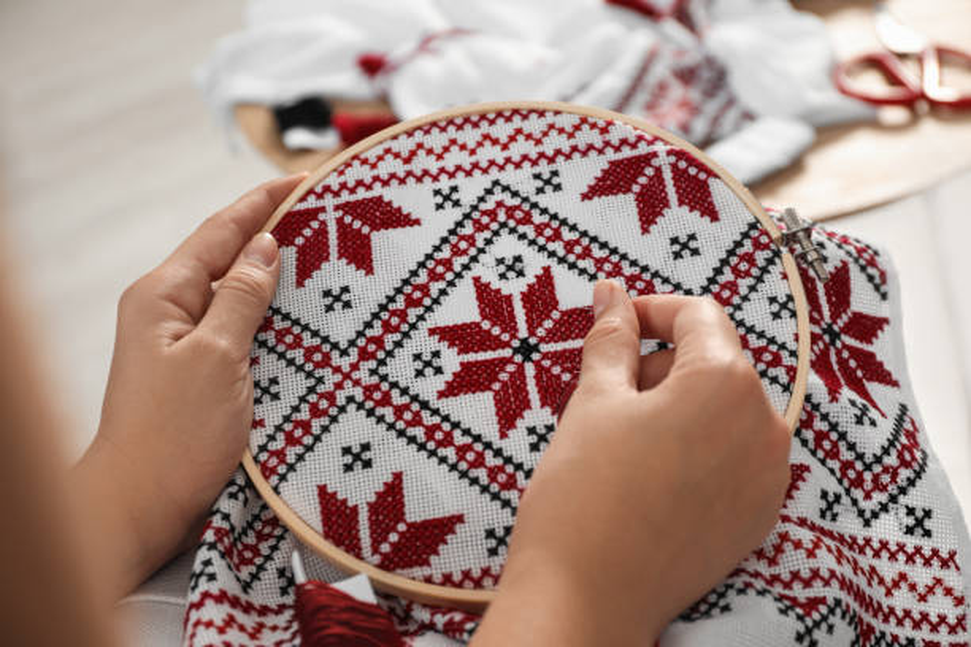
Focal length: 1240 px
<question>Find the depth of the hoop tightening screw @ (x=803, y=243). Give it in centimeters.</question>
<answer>46.5 cm</answer>
